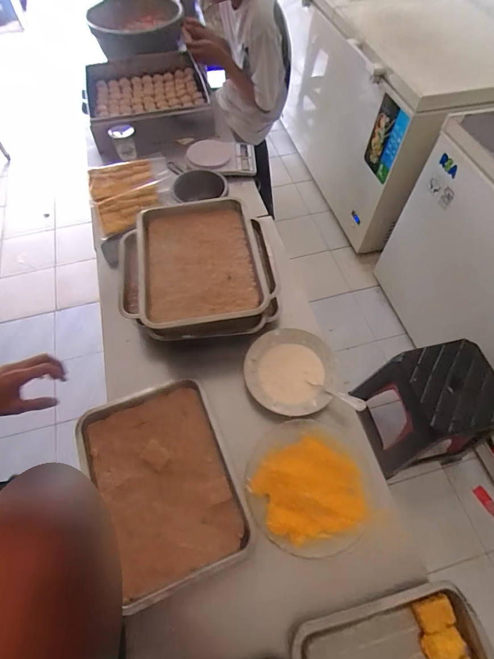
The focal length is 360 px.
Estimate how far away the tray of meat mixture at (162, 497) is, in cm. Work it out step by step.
Endpoints: (129, 398), (191, 578)
True size ≈ 34.7 cm
Size in pixels = √((191 - 129)² + (578 - 398)²) = 190 px
Depth = focal length × true size / size in pixels = 360 × 34.7 / 190 = 65.7 cm
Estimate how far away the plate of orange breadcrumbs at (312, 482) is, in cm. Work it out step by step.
Endpoints: (308, 420), (308, 558)
True size ≈ 24.8 cm
Size in pixels = 558 - 420 = 138 px
Depth = focal length × true size / size in pixels = 360 × 24.8 / 138 = 64.7 cm
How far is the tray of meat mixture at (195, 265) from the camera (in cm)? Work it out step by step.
Endpoints: (137, 264), (262, 265)
True size ≈ 27.7 cm
Size in pixels = √((262 - 137)² + (265 - 264)²) = 125 px
Depth = focal length × true size / size in pixels = 360 × 27.7 / 125 = 79.8 cm
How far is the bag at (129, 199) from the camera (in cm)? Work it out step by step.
Endpoints: (88, 193), (173, 176)
True size ≈ 24.4 cm
Size in pixels = √((173 - 88)² + (193 - 176)²) = 87 px
Depth = focal length × true size / size in pixels = 360 × 24.4 / 87 = 101.0 cm
